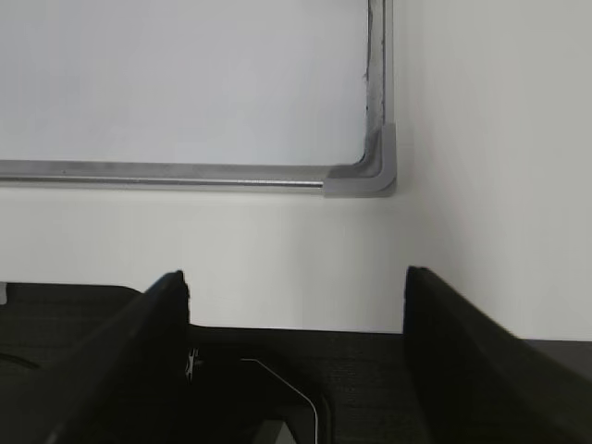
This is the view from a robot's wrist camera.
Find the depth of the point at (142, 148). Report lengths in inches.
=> Depth: 13 in.
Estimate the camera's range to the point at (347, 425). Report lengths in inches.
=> About 41 in.
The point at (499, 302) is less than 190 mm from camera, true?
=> no
